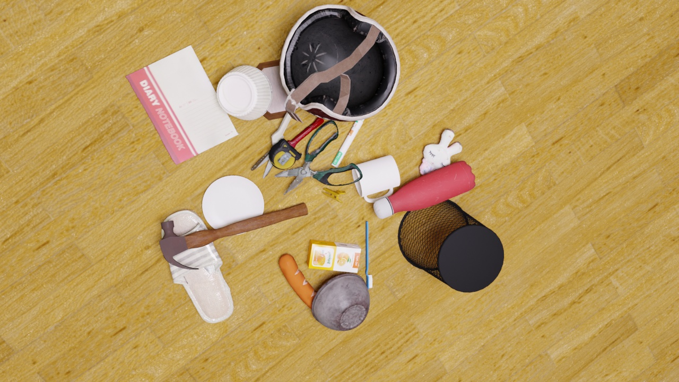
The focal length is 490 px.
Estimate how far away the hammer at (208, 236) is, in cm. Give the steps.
Edges: (163, 234), (307, 214)
Real span across the view: about 31.7 cm
Span in the image = sqrt((307 - 163)^2 + (234 - 214)^2) = 145 px
Depth = focal length * real span / span in the image = 490 * 31.7 / 145 = 107.1 cm
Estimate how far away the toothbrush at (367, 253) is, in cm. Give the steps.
Edges: (365, 223), (370, 289)
Real span across the view: about 15.8 cm
Span in the image = sqrt((370 - 365)^2 + (289 - 223)^2) = 66 px
Depth = focal length * real span / span in the image = 490 * 15.8 / 66 = 117.3 cm
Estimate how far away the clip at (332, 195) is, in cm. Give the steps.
Edges: (324, 187), (343, 194)
Real span across the view: about 4.7 cm
Span in the image = sqrt((343 - 324)^2 + (194 - 187)^2) = 20 px
Depth = focal length * real span / span in the image = 490 * 4.7 / 20 = 115.2 cm
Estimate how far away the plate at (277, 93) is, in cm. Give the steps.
Edges: (269, 61), (277, 118)
Real span across the view: about 12.6 cm
Span in the image = sqrt((277 - 269)^2 + (118 - 61)^2) = 58 px
Depth = focal length * real span / span in the image = 490 * 12.6 / 58 = 106.4 cm
